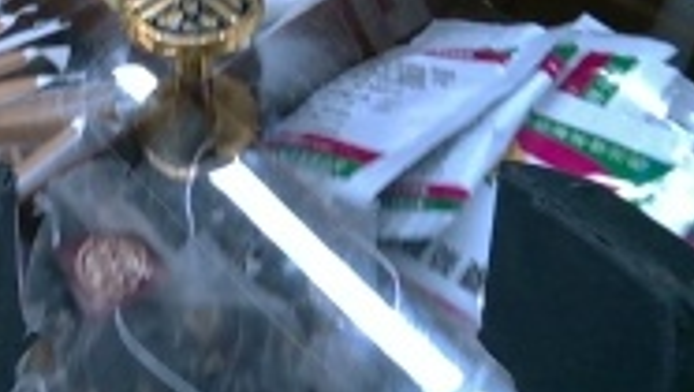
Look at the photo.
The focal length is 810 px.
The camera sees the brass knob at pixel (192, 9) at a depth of 0.17 m.
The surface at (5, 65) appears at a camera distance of 0.21 m.
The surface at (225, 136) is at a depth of 0.19 m.
